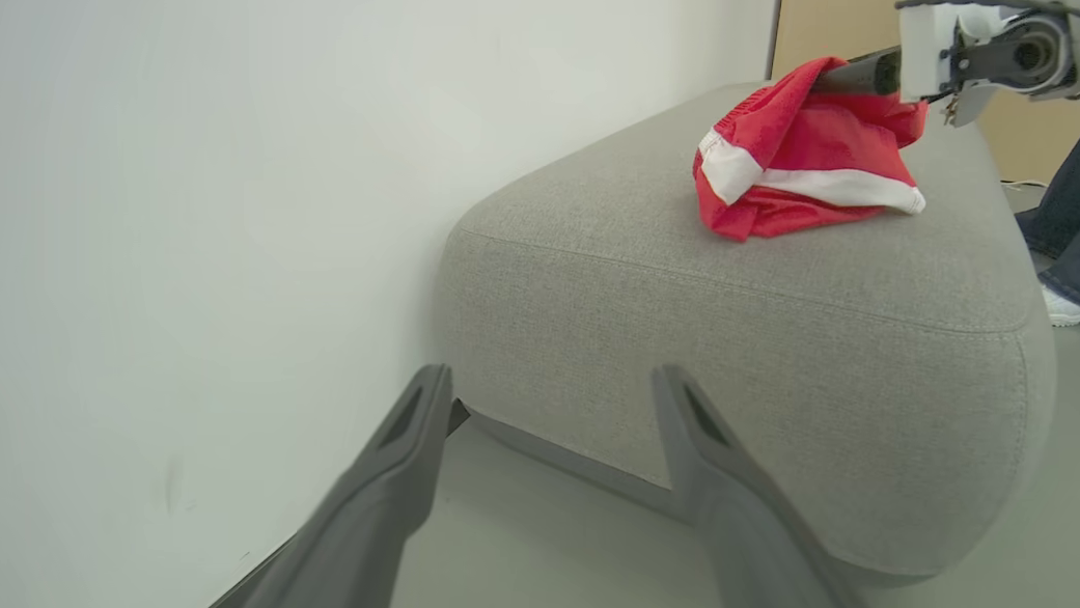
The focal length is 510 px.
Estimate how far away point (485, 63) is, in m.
0.58
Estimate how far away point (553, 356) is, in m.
0.48
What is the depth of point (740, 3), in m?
1.23
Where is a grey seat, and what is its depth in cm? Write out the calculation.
Location: (729, 343)
Edges: (481, 201), (1055, 397)
Apparent size = sqrt((1055 - 481)**2 + (397 - 201)**2) = 607 px
True size ~ 50.2 cm
Distance = focal length * true size / apparent size = 510 * 50.2 / 607 = 42.2 cm
